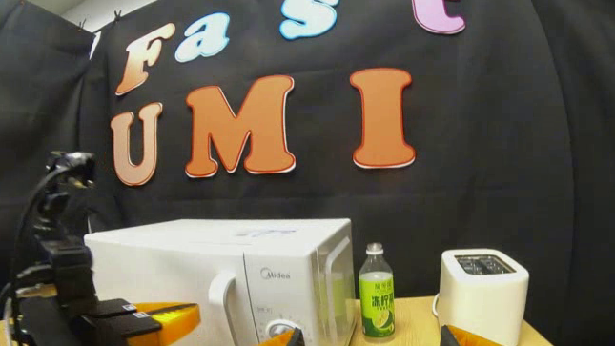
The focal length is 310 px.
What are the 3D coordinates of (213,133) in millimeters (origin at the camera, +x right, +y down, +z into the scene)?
(-267, -125, 819)

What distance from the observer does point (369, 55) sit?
2.399 feet

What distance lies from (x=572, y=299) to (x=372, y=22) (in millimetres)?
1021

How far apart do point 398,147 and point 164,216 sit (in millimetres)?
715

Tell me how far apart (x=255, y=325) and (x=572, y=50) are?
1020mm

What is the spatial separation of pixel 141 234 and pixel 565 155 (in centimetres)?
95.9

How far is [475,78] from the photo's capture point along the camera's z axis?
65.9cm

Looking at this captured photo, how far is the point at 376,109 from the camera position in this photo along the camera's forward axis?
0.72m

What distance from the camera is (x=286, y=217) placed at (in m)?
0.76

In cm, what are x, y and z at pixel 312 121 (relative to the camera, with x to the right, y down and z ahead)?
(0.9, -14.6, 75.5)

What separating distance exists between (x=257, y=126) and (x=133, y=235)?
465 mm

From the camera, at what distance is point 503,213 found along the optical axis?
0.62m

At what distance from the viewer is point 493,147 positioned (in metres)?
0.64

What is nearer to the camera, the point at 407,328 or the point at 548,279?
the point at 407,328

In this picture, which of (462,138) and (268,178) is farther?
(268,178)

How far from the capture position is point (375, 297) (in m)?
0.44

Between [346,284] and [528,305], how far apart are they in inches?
22.15

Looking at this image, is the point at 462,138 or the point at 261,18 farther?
the point at 261,18

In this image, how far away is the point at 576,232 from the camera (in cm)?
53.1

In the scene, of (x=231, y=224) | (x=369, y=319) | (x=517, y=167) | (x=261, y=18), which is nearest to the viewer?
(x=369, y=319)

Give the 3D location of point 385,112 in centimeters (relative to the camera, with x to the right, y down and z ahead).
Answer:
(18.5, -16.9, 71.1)

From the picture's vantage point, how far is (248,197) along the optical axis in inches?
31.08

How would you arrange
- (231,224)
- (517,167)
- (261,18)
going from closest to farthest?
(231,224) < (517,167) < (261,18)
